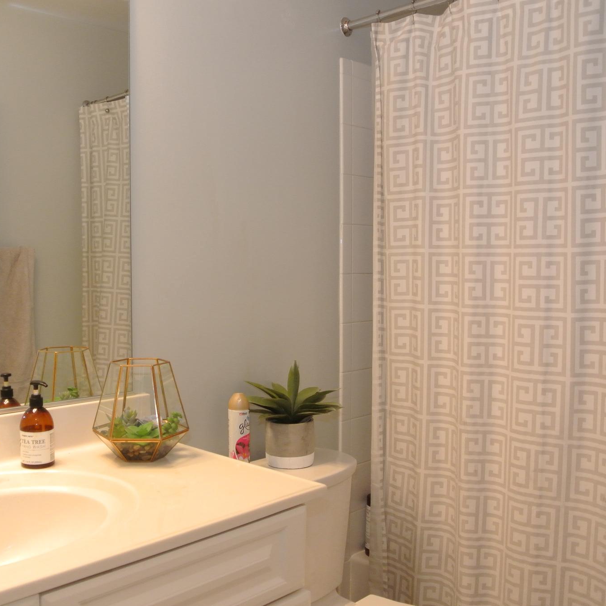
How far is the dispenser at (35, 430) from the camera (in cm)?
139.8
